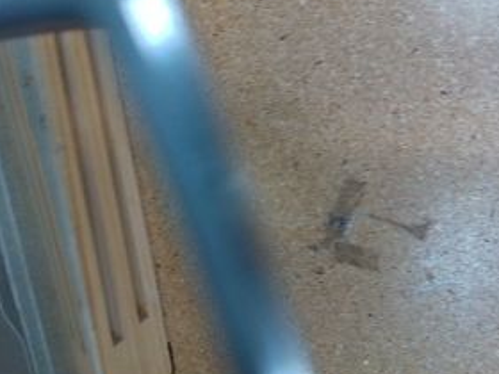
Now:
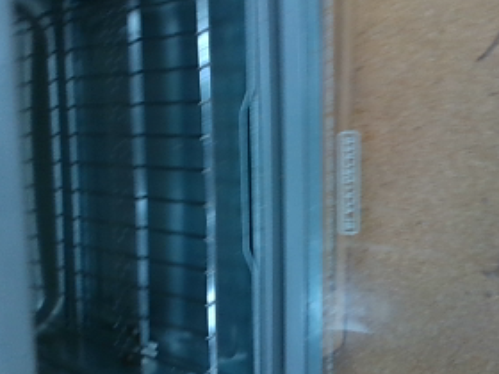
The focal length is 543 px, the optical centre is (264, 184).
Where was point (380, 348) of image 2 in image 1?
[216, 363]
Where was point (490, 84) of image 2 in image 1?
[277, 27]
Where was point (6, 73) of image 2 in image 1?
out of view
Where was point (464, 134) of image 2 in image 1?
[259, 91]
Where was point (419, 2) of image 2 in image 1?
out of view
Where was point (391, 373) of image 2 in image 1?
out of view
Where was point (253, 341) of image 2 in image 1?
out of view
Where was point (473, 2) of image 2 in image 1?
out of view
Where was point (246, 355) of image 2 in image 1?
out of view
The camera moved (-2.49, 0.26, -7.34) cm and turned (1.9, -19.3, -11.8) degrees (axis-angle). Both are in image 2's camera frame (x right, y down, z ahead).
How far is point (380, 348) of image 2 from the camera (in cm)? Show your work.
Match in image 1: (216, 363)
Lens distortion: small
Corrected for the turn = (216, 363) rotated by (-1.9, 19.3, 11.8) degrees = (362, 391)
Shift in y = 391 − 348 = 43 px
Pixels from centre = 391 − 184 = 207 px
Depth = (focal length × move down − pixels from centre × move ahead) ÷ shift = (543 × 0.26 − 207 × (-7.34)) ÷ 43 = (141.18 − (-1519.38)) ÷ 43 = 1660.56 ÷ 43 = 38.6 cm
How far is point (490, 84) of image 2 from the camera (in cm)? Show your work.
Match in image 1: (277, 27)
Lens distortion: small
Corrected for the turn = (277, 27) rotated by (-1.9, 19.3, 11.8) degrees = (500, 61)
Shift in y = 61 − 84 = -23 px
Pixels from centre = 61 − 184 = -123 px
Depth = (focal length × move down − pixels from centre × move ahead) ÷ shift = (543 × 0.26 − (-123) × (-7.34)) ÷ (-23) = (141.18 − 902.82) ÷ (-23) = -761.64 ÷ (-23) = 33.1 cm
